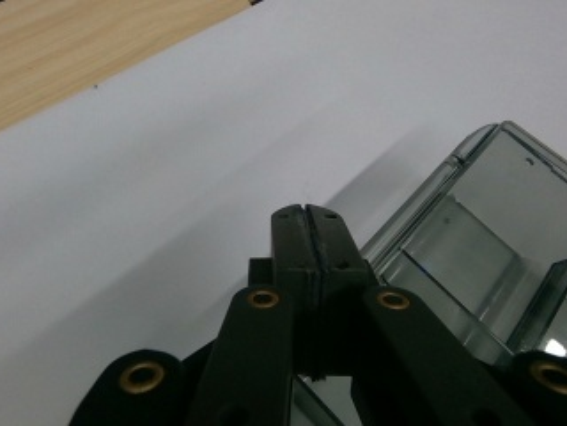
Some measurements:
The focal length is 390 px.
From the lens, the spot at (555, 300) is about 0.18 m away.
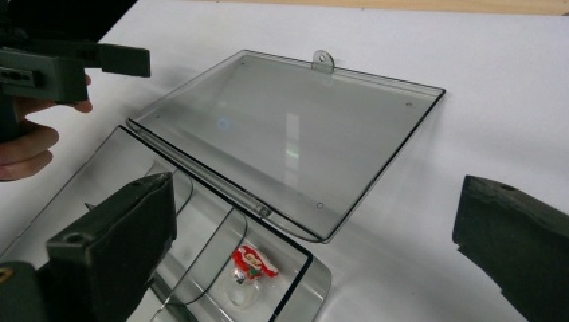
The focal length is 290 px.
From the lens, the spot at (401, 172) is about 0.16 m away.
